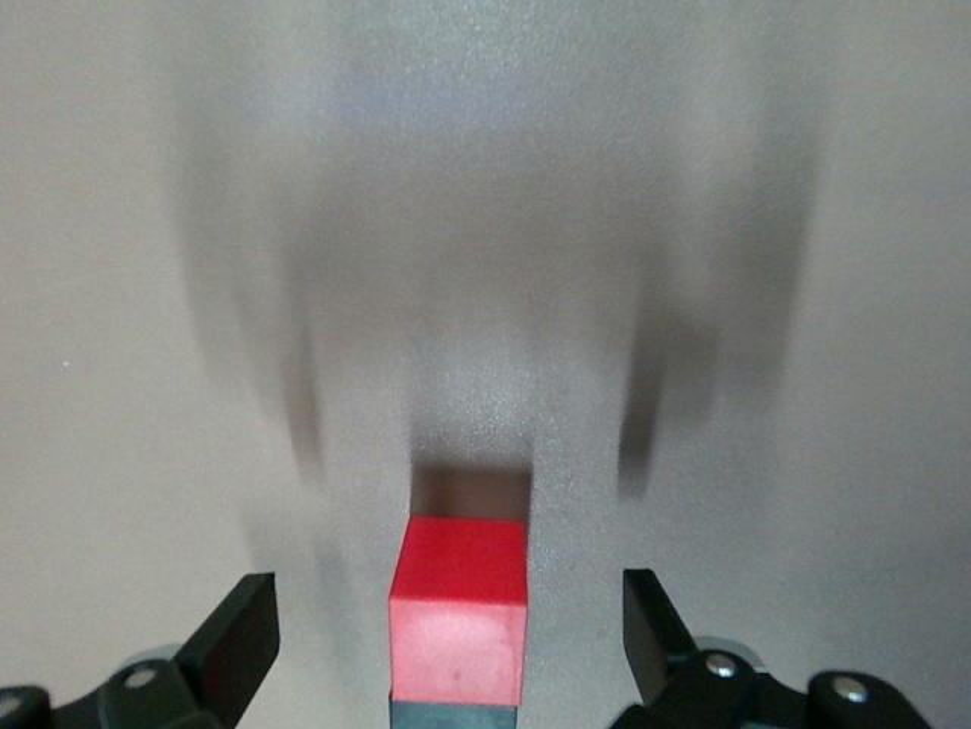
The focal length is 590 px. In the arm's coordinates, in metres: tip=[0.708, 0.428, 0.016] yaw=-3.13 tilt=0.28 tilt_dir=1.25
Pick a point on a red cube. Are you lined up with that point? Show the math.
Red cube: at (457, 603)
Going straight down, the gripper lands at: (450, 581)
Offset right in the image ≈ 0.004 m
Offset up in the image ≈ 0.011 m, after correcting for the viewing angle (in raw pixels, the point is below the landing spot)
Image right, in the arm's axes = (cos(yaw), sin(yaw)) = (cos(-3.13), sin(-3.13)) = (-1.000, -0.012)
Image up, in the arm's axes = (-sin(yaw), cos(yaw)) = (0.012, -1.000)
Move = offset right · image right + offset up · image up = 0.004 · (-1.000, -0.012) + 0.011 · (0.012, -1.000) = (-0.004, -0.011) m
New position = tip + move = (0.708, 0.428) + (-0.004, -0.011) = (0.704, 0.417) m
Length of the move = √((-0.004)² + (-0.011)²) = 0.012 m
Lined up (within 0.02 m)? 0.012 < 0.02, so yes
